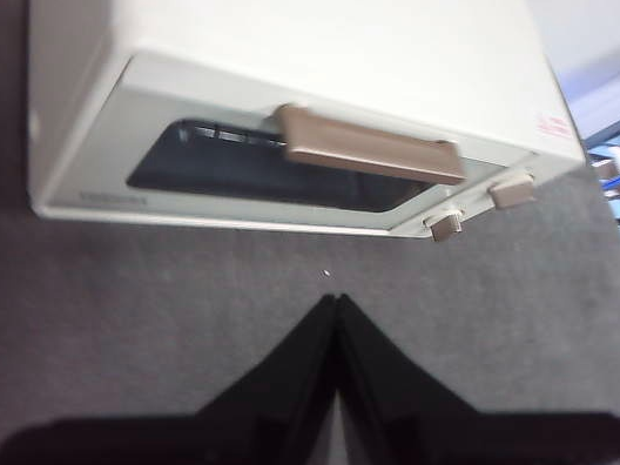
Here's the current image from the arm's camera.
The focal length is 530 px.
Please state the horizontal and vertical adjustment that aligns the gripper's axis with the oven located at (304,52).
left: 1.7 cm / up: 4.9 cm
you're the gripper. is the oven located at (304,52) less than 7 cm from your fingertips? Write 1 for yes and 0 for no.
0
